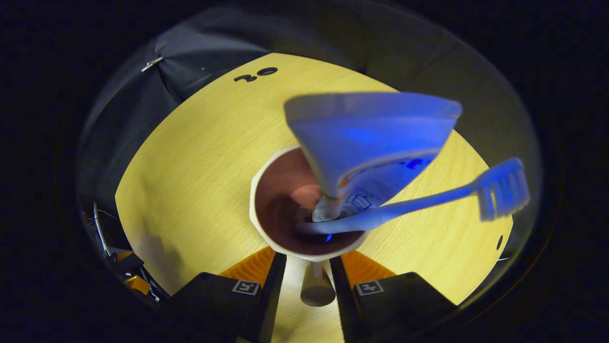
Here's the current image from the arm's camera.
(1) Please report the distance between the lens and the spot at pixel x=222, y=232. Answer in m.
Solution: That's 0.177 meters.
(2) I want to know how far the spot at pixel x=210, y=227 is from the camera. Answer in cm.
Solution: Roughly 18.0 centimeters from the viewpoint.
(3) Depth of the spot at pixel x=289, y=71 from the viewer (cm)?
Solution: Its depth is about 31.5 centimeters.
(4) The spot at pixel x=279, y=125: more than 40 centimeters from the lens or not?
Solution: No.
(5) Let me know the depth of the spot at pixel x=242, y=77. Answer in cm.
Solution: The spot at pixel x=242, y=77 sits about 33.0 centimeters away.
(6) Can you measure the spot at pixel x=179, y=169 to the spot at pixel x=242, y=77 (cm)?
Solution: Around 30.8 centimeters.
